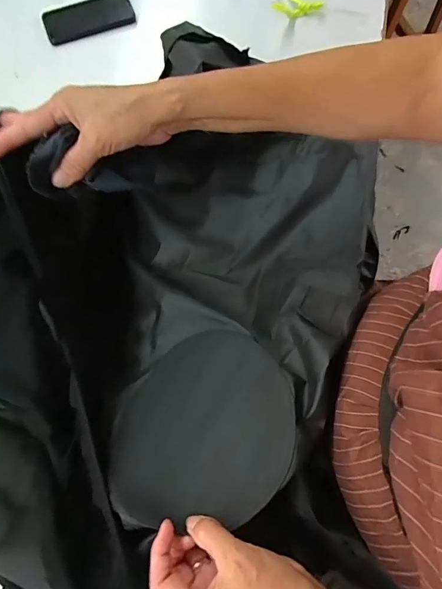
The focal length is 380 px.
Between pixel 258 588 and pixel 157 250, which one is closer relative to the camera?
pixel 258 588

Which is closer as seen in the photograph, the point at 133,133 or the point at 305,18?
the point at 133,133

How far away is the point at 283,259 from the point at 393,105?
0.182 m

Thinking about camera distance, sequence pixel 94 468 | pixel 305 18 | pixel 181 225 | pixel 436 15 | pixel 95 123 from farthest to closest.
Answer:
pixel 436 15 > pixel 305 18 > pixel 181 225 > pixel 94 468 > pixel 95 123

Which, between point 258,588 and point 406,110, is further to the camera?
point 406,110

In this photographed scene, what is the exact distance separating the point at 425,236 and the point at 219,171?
3.808ft

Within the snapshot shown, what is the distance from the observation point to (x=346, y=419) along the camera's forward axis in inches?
13.17

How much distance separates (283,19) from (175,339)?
625 millimetres

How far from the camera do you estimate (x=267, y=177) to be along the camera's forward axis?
46.0 centimetres

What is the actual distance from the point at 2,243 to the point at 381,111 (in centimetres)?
40.5

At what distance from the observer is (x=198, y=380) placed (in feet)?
1.351

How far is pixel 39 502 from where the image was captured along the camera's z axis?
431 millimetres

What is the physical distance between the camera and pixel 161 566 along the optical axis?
0.291m

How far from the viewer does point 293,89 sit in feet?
0.980

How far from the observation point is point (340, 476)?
344 millimetres

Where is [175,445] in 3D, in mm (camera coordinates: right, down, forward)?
(-45, 151, 382)

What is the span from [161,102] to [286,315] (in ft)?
0.750

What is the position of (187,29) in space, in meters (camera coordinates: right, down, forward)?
(-0.040, -0.323, 0.457)

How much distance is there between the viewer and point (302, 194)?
0.452m

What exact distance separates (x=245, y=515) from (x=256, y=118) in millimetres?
331

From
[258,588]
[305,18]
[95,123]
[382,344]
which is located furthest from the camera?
[305,18]

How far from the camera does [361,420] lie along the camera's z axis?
322mm

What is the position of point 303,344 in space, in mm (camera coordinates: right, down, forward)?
(80, 49, 371)
